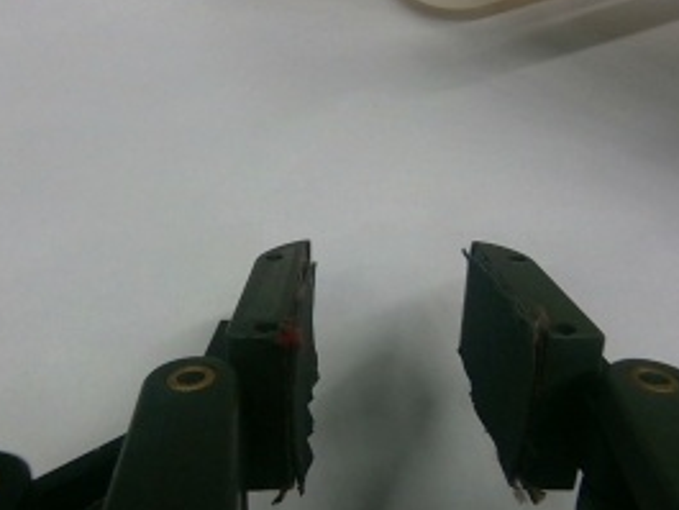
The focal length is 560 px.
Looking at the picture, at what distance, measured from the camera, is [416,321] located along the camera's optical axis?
13.1 centimetres

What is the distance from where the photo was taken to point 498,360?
0.277ft

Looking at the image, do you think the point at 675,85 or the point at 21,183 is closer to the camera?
the point at 21,183

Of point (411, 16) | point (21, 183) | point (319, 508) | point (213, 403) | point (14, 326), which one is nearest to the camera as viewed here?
point (213, 403)

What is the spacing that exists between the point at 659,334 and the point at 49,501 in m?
0.13

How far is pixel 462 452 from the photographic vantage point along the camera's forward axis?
0.11 m

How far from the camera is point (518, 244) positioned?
0.14 metres

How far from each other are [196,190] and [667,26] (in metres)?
0.17

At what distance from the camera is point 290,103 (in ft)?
0.58

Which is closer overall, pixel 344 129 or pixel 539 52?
pixel 344 129

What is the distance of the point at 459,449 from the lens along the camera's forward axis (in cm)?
11.4

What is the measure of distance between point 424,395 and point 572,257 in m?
0.06

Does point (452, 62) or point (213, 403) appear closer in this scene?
point (213, 403)

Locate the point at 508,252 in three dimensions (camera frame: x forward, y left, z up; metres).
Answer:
(0.096, -0.029, 0.000)

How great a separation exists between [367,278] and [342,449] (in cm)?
4.3

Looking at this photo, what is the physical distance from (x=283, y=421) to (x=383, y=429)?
49mm

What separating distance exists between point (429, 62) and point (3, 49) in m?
0.15

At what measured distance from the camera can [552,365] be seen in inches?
2.83

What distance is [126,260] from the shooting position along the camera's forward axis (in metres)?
0.14

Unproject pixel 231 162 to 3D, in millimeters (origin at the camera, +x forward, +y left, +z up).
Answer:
(161, 31, 27)

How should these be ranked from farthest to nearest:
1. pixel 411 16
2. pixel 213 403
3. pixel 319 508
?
pixel 411 16 > pixel 319 508 > pixel 213 403

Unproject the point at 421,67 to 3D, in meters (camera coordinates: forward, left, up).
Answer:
(0.186, -0.027, 0.062)

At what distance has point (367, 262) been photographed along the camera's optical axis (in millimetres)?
141
